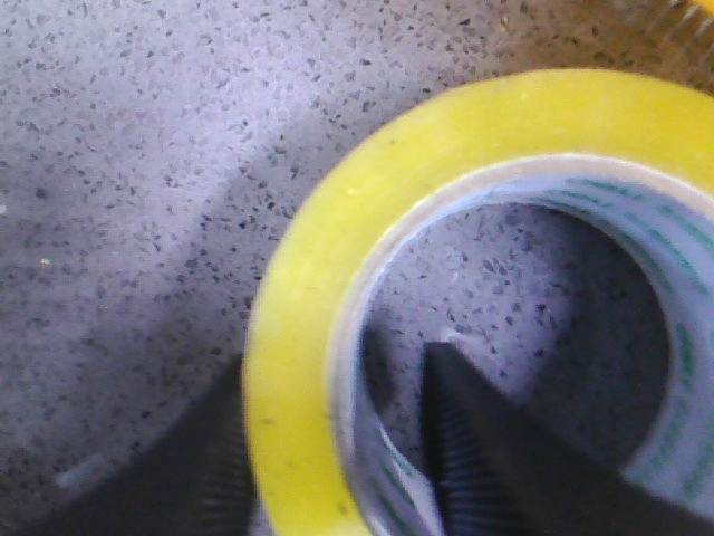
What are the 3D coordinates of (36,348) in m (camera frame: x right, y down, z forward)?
(-0.095, 0.031, 0.164)

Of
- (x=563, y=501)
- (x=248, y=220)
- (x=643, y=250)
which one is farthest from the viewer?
(x=248, y=220)

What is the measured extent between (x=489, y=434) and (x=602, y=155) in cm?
5.5

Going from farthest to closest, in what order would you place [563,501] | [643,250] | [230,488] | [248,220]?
[248,220] → [643,250] → [230,488] → [563,501]

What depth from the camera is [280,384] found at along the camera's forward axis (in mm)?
102

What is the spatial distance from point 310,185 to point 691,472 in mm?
115

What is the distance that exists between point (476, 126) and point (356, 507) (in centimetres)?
7.3

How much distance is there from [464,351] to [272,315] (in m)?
0.07

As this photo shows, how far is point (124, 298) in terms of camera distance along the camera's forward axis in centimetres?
16.2

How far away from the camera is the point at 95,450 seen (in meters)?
0.16

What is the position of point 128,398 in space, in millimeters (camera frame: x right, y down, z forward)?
(-67, 45, 160)

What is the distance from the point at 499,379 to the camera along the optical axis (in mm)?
148

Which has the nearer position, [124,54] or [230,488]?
[230,488]

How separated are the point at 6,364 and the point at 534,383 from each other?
15.3cm

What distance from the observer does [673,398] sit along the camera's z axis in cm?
13.8

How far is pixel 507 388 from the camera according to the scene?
0.15 meters

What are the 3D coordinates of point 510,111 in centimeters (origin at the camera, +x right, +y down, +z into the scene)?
(2.9, -2.5, 10.3)

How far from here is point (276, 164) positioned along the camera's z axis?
15.9 cm

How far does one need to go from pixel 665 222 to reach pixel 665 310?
3.8 centimetres

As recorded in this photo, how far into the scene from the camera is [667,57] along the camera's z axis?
0.15 meters

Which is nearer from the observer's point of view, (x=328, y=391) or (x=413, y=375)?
(x=328, y=391)

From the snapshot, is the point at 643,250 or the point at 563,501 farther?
the point at 643,250

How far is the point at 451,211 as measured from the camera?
0.358ft
